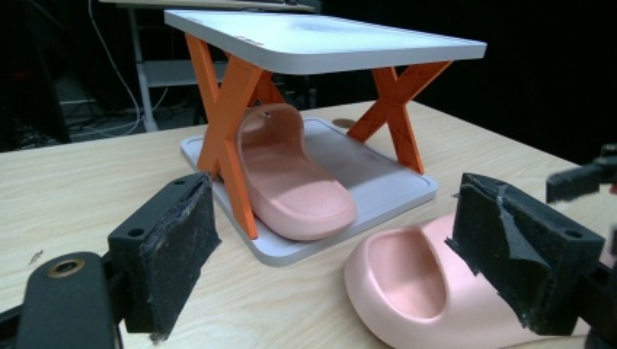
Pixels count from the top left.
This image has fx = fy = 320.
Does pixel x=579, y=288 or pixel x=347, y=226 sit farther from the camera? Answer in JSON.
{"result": "pixel x=347, y=226"}

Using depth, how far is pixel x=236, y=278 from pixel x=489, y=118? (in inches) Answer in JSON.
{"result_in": 39.4}

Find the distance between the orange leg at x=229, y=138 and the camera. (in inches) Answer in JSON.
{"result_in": 10.8}

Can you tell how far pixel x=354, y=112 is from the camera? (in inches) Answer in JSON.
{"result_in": 25.0}

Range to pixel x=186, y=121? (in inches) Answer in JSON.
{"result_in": 82.1}

